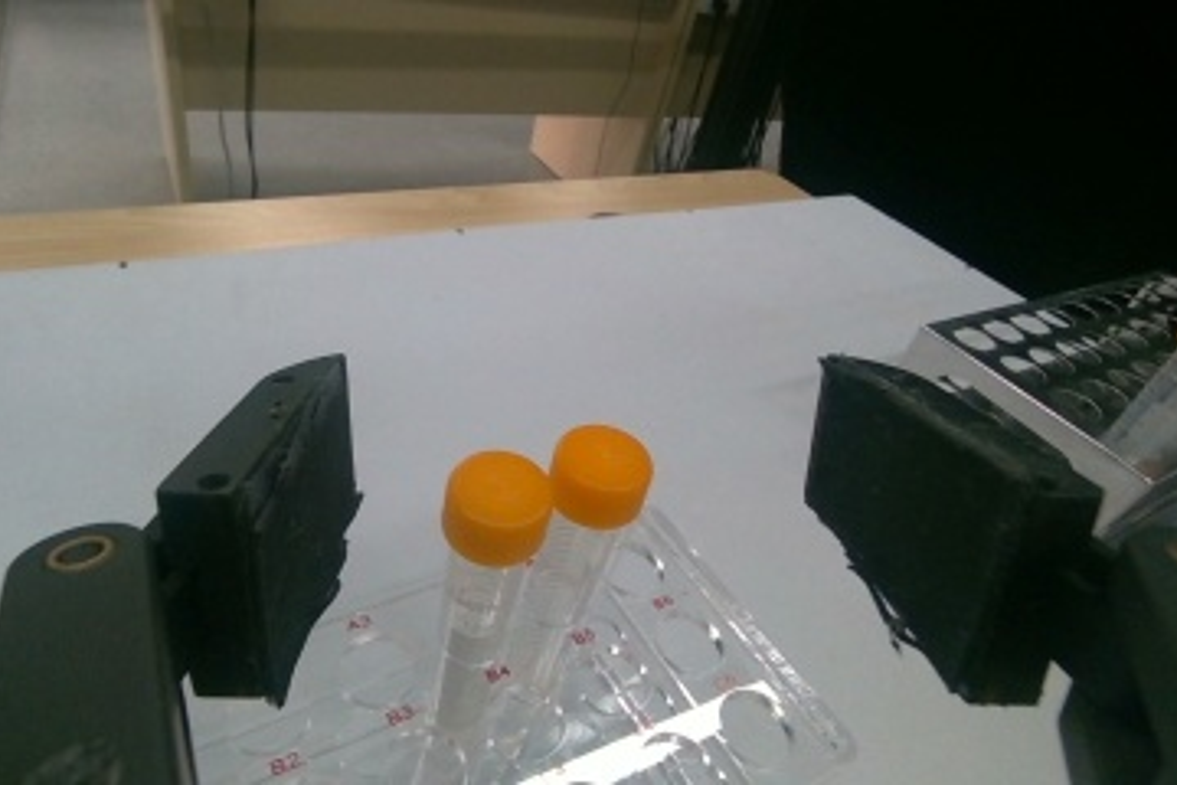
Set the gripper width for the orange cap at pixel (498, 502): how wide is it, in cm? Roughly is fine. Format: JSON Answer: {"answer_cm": 2}
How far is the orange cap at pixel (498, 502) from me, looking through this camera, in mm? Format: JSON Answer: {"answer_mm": 132}
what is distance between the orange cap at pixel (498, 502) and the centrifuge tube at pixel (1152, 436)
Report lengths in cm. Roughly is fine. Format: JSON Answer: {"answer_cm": 28}
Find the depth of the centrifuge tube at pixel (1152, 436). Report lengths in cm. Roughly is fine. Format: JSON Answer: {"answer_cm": 27}
